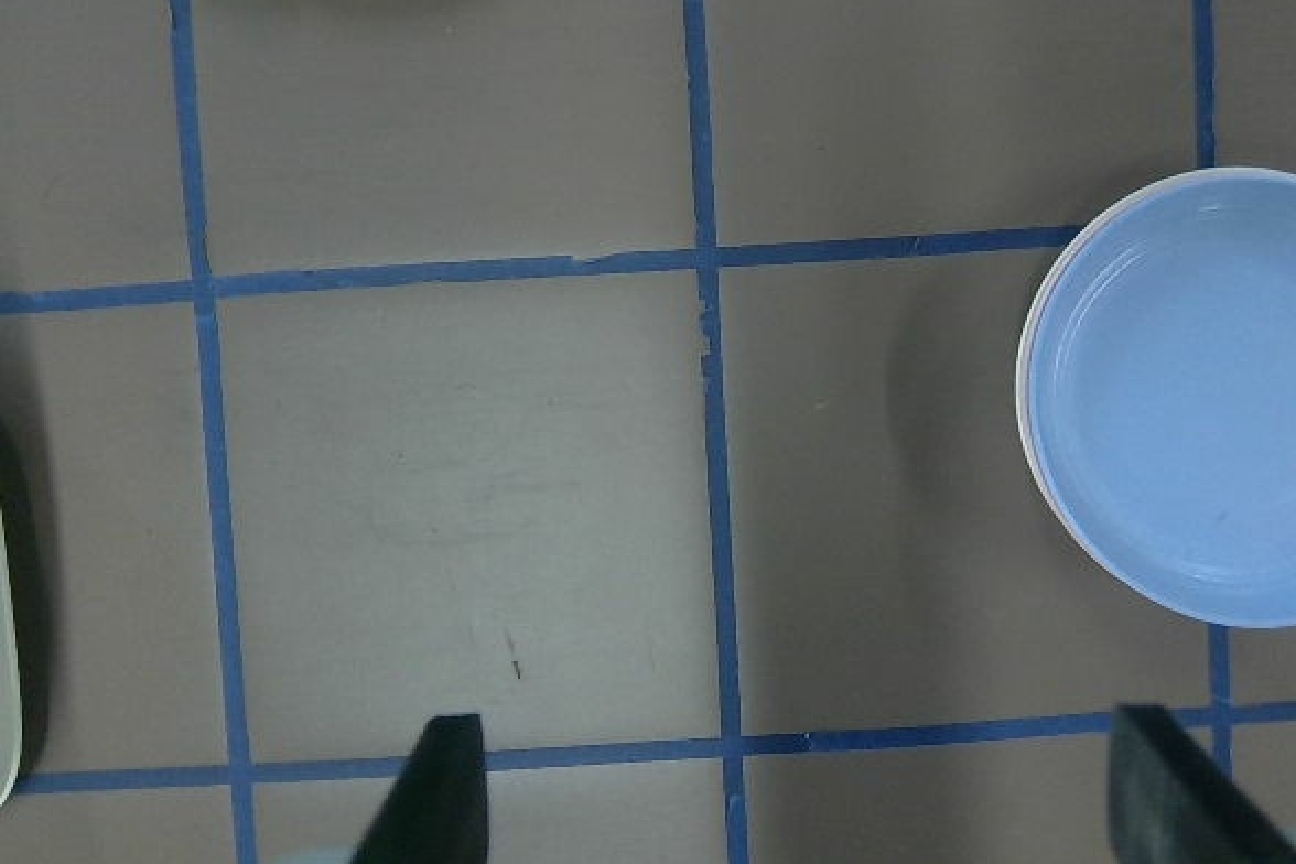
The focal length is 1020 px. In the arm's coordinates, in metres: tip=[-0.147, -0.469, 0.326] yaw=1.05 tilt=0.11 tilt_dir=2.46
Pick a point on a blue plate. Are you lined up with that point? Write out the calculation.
Blue plate: pixel (1213, 389)
Going straight down, the gripper lands at: (732, 477)
Offset right in the image ≈ 0.232 m
Offset up in the image ≈ 0.037 m
Image right, in the arm's axes = (cos(yaw), sin(yaw)) = (cos(1.05), sin(1.05)) = (0.498, 0.867)
Image up, in the arm's axes = (-sin(yaw), cos(yaw)) = (-0.867, 0.498)
Move = offset right × image right + offset up × image up = 0.232 × (0.498, 0.867) + 0.037 × (-0.867, 0.498) = (0.083, 0.220) m
Target = tip + move = (-0.147, -0.469) + (0.083, 0.220) = (-0.064, -0.249) m
Distance to move = √(0.083² + 0.220²) = 0.235 m
Lined up (within 0.02 m)? 0.235 ≥ 0.02, so no
